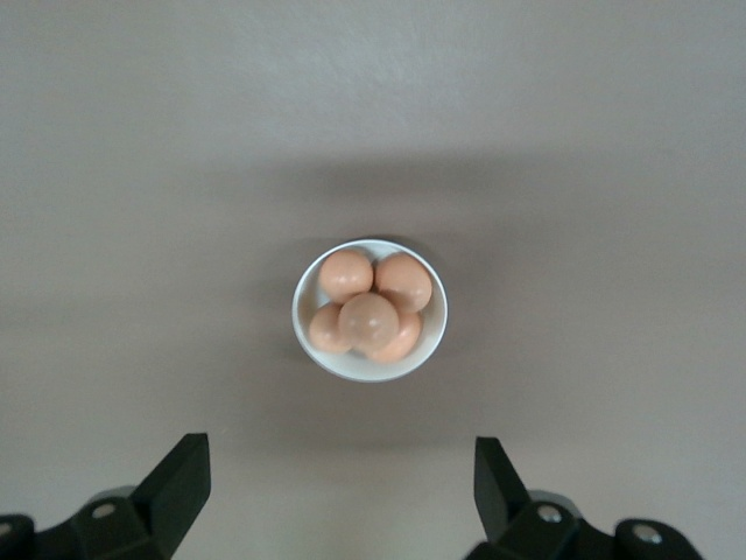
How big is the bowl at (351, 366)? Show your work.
Real size: about 12.3 cm
Edges: (291, 310), (447, 310)
Size in pixels = 447 - 291 = 156 px
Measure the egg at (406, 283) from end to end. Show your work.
Real size: about 4.8 cm
Edges: (382, 261), (427, 303)
Size in pixels = sqrt((427 - 382)^2 + (303 - 261)^2) = 62 px
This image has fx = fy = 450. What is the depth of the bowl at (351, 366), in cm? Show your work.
Distance = focal length * real size / size in pixels = 450 * 12.3 / 156 = 35.5 cm
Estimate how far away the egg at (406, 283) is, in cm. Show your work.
Distance = focal length * real size / size in pixels = 450 * 4.8 / 62 = 34.8 cm
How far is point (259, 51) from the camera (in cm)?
33.0
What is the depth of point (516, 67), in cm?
33.5
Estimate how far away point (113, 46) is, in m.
0.33
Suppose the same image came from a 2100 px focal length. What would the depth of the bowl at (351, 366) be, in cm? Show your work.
Distance = focal length * real size / size in pixels = 2100 * 12.3 / 156 = 165.6 cm
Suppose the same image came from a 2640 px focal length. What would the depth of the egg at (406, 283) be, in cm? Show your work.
Distance = focal length * real size / size in pixels = 2640 * 4.8 / 62 = 204.4 cm
